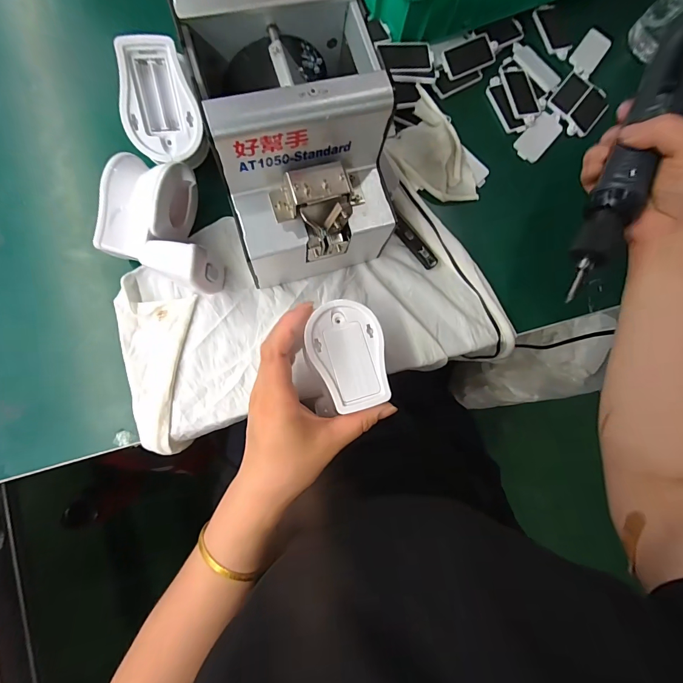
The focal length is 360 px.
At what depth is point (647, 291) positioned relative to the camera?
0.30 m

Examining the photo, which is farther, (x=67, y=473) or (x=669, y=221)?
(x=67, y=473)

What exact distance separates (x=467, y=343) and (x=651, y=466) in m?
0.18

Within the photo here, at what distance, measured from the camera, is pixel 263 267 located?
1.127ft

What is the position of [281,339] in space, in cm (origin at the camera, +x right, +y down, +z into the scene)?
(-4.2, -0.1, 24.7)

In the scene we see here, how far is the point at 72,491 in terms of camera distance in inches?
28.78

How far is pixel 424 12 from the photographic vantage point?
1.192 ft

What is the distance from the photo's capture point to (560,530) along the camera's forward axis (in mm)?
1044

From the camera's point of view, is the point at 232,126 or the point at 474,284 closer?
the point at 232,126

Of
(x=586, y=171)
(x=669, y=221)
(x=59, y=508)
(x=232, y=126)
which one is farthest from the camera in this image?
(x=59, y=508)

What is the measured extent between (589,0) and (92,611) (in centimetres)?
128.0

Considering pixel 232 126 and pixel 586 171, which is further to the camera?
pixel 586 171

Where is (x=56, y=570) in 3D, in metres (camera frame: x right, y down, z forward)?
(-0.563, 0.452, 0.708)

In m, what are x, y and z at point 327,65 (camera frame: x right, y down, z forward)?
(-0.012, -0.226, 0.294)

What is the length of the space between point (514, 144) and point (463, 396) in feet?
2.30

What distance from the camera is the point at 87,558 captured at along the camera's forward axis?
2.406 ft

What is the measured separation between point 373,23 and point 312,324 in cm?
35.8

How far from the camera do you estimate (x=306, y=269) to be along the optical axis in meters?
0.36

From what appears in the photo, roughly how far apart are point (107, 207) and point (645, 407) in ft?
1.56

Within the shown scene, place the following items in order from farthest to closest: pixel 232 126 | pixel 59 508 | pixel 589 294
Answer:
1. pixel 59 508
2. pixel 589 294
3. pixel 232 126

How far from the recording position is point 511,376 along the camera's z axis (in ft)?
2.78

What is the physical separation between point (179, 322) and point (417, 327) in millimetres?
230

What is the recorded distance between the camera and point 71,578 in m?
0.71
